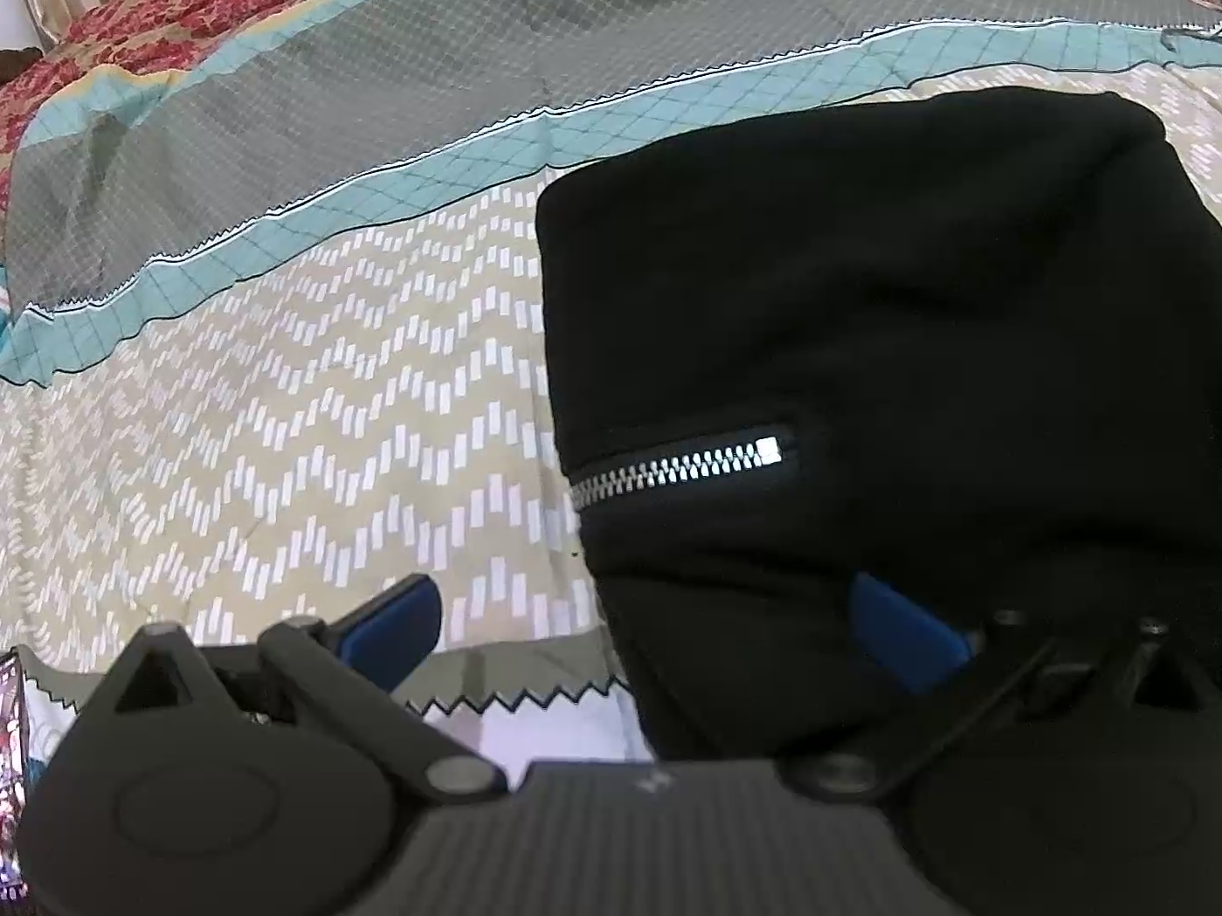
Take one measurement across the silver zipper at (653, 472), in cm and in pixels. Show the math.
Actual size ≈ 5.2 cm
Edges: (571, 491), (782, 443)
Size in the image = √((782 - 571)² + (491 - 443)²) = 216 px
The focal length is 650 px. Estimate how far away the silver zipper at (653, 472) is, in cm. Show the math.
Distance = focal length · actual size / size in the image = 650 · 5.2 / 216 = 15.6 cm
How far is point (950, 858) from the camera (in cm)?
4.3
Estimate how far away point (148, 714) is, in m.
0.056
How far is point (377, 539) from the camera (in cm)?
21.6
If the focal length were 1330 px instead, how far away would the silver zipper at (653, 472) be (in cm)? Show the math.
Distance = focal length · actual size / size in the image = 1330 · 5.2 / 216 = 32.0 cm
